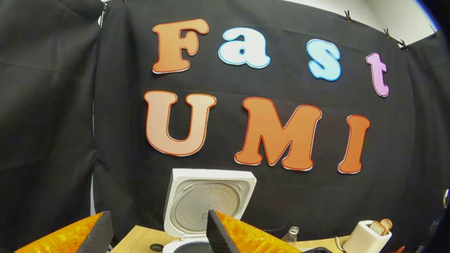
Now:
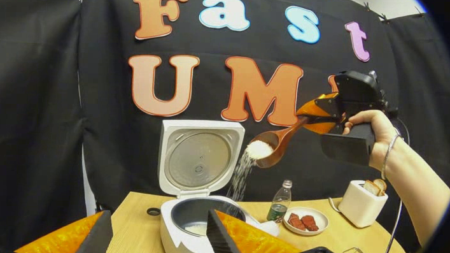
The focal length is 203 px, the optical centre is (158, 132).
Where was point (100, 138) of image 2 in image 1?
[111, 169]
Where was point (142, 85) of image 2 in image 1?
[157, 123]
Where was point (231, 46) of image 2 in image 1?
[249, 85]
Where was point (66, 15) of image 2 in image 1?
[84, 41]
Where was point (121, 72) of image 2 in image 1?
[137, 106]
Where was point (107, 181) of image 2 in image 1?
[113, 211]
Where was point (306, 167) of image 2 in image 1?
[316, 209]
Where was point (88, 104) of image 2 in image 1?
[101, 134]
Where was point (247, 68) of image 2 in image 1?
[265, 110]
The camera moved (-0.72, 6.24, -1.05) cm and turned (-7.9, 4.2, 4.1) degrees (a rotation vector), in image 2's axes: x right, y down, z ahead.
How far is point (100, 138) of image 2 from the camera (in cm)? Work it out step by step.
In image 1: (111, 169)
Lens distortion: too large to triangulate
Estimated depth ≈ 102.4 cm
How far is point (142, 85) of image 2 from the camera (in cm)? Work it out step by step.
In image 1: (157, 123)
Lens distortion: too large to triangulate
Estimated depth ≈ 89.9 cm
